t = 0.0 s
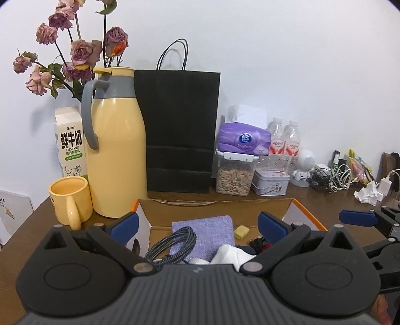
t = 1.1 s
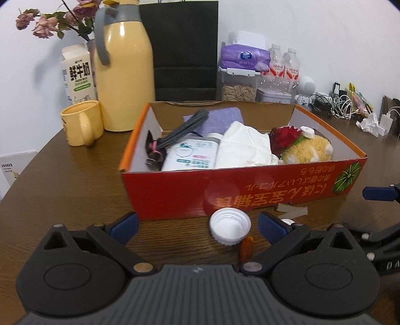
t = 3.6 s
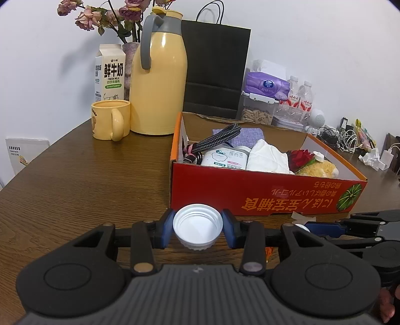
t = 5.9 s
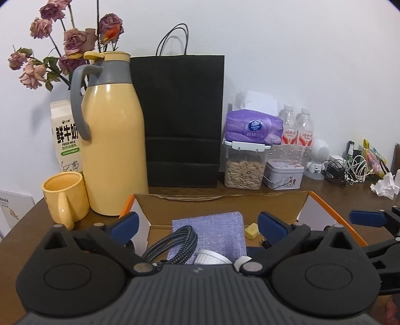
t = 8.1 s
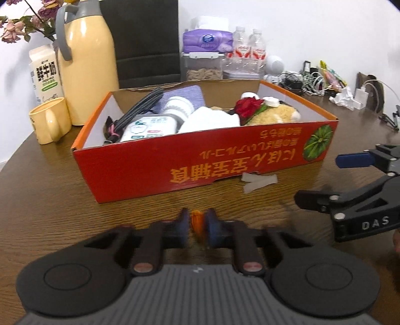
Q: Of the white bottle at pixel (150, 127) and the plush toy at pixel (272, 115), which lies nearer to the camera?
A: white bottle
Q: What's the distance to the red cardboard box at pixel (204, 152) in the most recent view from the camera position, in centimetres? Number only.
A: 17.6
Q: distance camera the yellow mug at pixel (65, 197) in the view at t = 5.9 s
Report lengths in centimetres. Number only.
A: 26.3
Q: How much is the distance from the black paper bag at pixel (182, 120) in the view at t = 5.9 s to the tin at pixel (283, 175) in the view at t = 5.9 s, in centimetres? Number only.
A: 29.6
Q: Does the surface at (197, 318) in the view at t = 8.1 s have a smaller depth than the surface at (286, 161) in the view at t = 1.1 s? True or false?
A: true
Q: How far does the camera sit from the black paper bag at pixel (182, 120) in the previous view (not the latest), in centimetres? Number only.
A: 42.8
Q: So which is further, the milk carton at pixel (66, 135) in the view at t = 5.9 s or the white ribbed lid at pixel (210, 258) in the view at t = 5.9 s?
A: milk carton
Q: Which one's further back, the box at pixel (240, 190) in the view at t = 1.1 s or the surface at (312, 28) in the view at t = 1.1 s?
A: surface at (312, 28) in the view at t = 1.1 s
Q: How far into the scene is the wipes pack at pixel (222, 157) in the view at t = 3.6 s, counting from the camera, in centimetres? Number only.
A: 24.9
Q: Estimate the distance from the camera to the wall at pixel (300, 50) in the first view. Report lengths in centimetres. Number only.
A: 50.5
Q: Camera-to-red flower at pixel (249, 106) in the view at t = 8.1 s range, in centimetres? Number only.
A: 25.2
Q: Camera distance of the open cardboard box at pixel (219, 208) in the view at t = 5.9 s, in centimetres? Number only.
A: 31.0
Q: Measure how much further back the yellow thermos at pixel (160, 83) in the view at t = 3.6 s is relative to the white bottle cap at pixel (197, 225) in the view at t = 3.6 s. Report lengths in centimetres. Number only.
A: 24.3
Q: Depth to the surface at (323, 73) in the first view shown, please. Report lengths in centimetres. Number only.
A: 53.8
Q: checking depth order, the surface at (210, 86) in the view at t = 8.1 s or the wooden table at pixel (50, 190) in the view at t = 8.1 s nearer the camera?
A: wooden table at pixel (50, 190) in the view at t = 8.1 s
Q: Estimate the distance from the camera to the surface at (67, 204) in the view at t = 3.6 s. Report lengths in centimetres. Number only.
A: 20.0
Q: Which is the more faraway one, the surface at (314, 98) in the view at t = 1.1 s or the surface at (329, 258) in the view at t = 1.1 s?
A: surface at (314, 98) in the view at t = 1.1 s
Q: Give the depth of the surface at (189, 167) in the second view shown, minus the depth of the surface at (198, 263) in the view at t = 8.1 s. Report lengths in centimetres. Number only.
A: 6.5
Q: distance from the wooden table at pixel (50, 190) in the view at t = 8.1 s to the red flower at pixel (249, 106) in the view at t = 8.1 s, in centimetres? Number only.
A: 30.9
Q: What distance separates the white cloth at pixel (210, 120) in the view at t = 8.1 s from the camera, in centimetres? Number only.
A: 22.5
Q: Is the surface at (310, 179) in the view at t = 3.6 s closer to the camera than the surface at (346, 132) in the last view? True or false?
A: true
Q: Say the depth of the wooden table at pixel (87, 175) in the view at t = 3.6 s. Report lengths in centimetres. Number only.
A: 26.3
